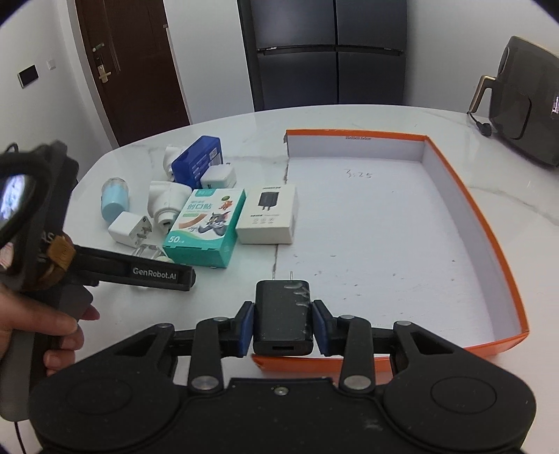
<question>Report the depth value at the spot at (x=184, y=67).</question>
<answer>99.2 centimeters.</answer>
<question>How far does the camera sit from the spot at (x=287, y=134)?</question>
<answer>37.1 centimeters.</answer>
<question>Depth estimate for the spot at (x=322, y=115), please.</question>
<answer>53.0 centimeters.</answer>
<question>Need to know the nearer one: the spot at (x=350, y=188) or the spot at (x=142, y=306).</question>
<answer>The spot at (x=142, y=306).</answer>
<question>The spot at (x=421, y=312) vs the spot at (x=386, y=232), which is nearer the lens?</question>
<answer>The spot at (x=421, y=312).</answer>
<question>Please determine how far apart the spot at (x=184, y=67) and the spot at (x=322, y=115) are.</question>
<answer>92.7 centimeters.</answer>
